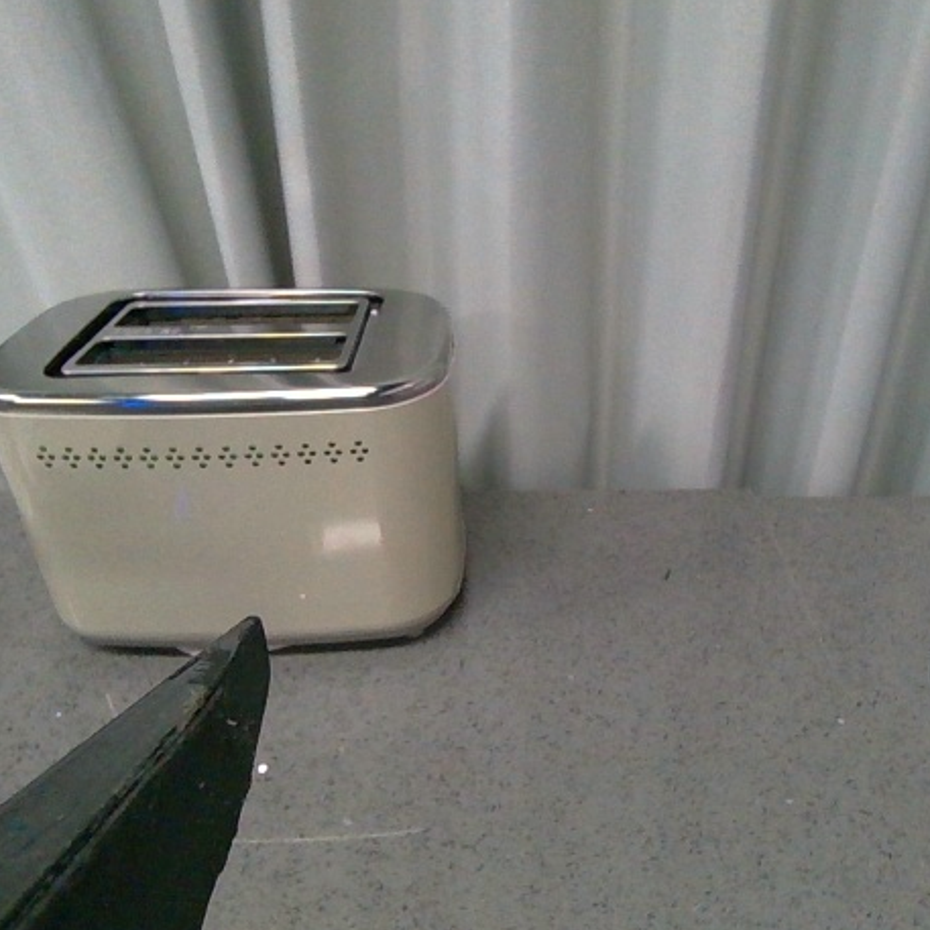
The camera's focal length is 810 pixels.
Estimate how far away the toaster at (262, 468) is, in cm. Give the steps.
Real size ~ 23.9 cm
Edge pixels: (4, 474), (456, 464)
Apparent size = sqrt((456 - 4)**2 + (474 - 464)**2) = 452 px
Distance = focal length * real size / apparent size = 810 * 23.9 / 452 = 42.8 cm
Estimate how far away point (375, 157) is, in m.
0.582
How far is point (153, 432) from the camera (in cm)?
40.4
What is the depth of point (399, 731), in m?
0.448
